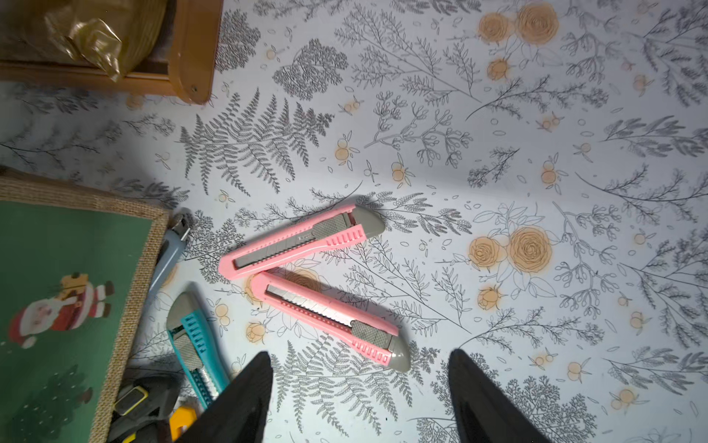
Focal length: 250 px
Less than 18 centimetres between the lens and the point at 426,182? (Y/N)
N
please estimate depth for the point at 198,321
22.9 centimetres
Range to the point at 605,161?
22.9 centimetres
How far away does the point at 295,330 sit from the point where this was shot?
23.7 centimetres
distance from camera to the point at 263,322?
23.9 centimetres
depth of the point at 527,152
23.3 centimetres
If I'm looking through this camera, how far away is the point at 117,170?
25.4 centimetres
